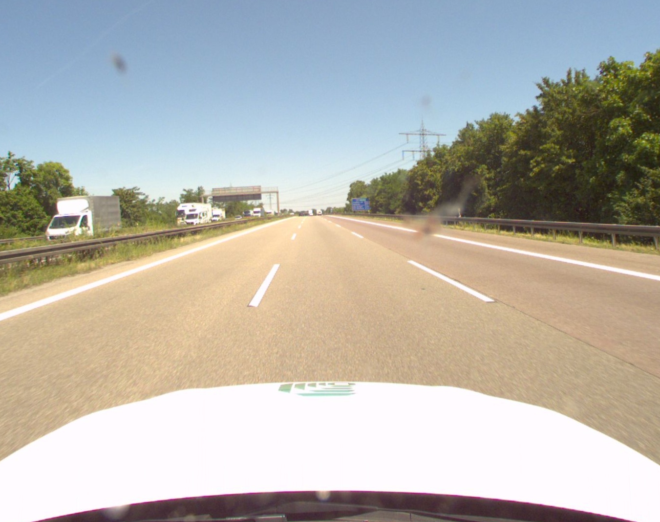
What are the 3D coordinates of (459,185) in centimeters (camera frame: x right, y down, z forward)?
(1207, -703, 4422)

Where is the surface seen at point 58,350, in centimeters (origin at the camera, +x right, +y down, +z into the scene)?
(-309, 98, 543)

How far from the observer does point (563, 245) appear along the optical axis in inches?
672

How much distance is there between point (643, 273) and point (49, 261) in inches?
589

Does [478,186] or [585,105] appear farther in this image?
[478,186]

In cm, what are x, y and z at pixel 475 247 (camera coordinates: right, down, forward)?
(527, -54, 1749)

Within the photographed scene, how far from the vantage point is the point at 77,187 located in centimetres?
6288

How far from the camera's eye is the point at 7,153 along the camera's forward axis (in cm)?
5074

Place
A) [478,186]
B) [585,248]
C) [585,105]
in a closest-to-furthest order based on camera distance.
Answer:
[585,248] < [585,105] < [478,186]

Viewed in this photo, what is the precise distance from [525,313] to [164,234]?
20.3 m

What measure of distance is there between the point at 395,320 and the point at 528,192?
86.3ft

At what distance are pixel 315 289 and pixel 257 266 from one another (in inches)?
174

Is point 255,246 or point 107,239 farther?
point 255,246

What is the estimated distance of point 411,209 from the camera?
65.7 m

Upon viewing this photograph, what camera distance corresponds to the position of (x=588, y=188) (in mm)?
23904

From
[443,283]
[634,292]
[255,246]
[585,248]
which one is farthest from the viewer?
[255,246]

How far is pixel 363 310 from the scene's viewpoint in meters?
7.16

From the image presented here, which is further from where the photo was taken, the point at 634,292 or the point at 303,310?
the point at 634,292

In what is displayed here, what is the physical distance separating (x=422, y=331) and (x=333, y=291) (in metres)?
3.21

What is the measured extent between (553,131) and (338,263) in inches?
718

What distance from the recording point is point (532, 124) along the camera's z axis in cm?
2725

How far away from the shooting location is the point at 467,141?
42727 millimetres

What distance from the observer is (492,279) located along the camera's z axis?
9817mm
